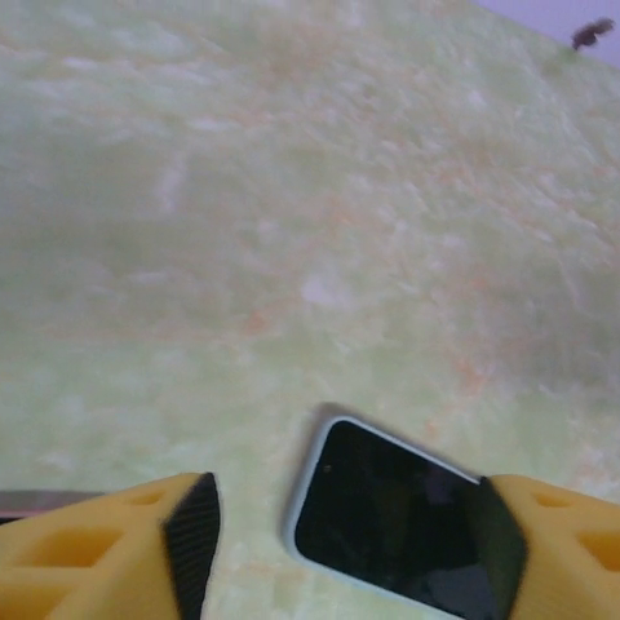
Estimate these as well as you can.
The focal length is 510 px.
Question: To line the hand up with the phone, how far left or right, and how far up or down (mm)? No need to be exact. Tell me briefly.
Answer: Jog 15 mm right and 147 mm down.

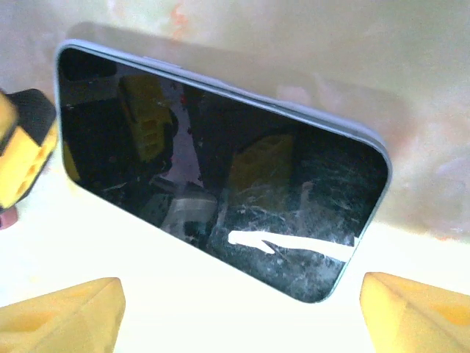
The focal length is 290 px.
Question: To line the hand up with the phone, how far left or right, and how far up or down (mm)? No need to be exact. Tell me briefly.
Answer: Jog 14 mm left and 29 mm up.

